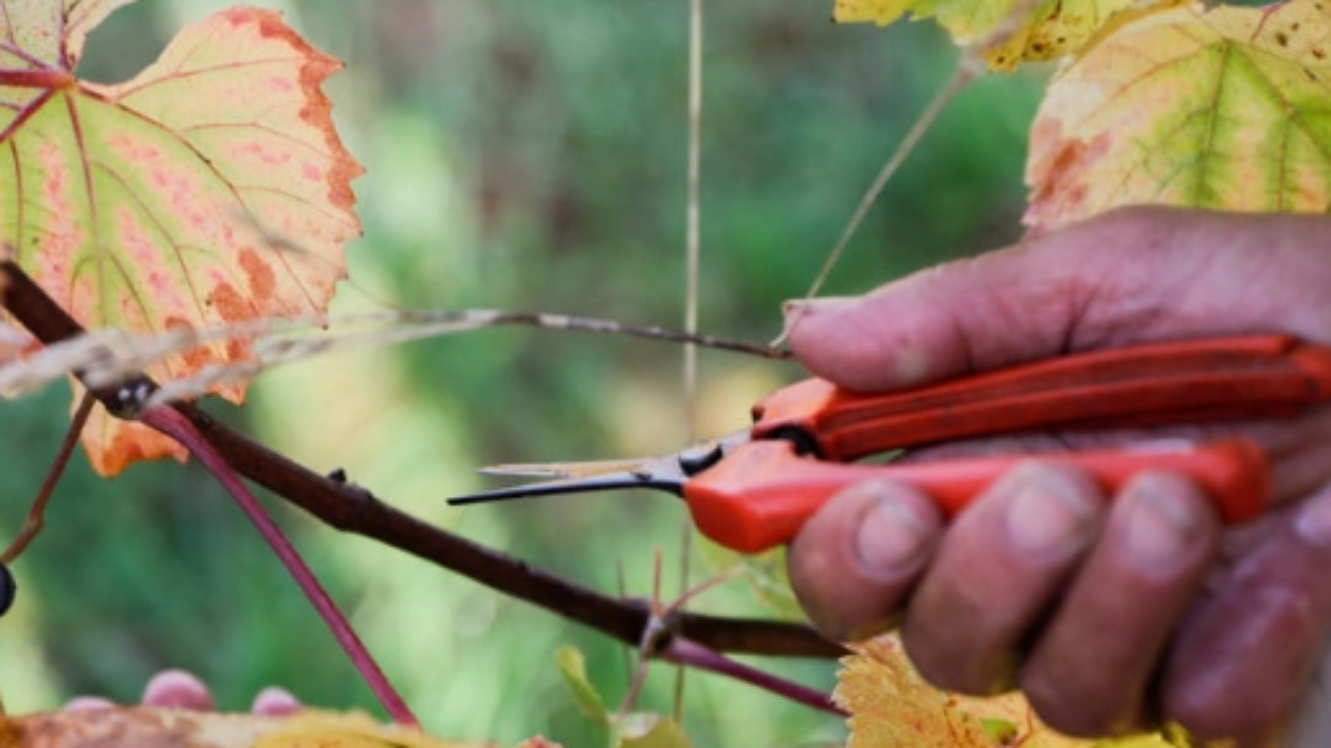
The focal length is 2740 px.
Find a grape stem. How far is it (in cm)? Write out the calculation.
Location: (285, 555)
Opposite edges: (163, 406), (419, 726)
Apparent size = sqrt((419 - 163)^2 + (726 - 406)^2) = 410 px
Actual size: about 8.5 cm
Depth = focal length * actual size / apparent size = 2740 * 8.5 / 410 = 56.8 cm
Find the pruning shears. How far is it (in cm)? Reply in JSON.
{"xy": [984, 403], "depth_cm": 56.8}
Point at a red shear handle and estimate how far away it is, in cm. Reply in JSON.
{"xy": [1064, 395], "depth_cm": 55.8}
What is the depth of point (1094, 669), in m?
0.54
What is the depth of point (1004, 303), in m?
0.60
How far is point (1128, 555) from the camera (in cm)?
52.0
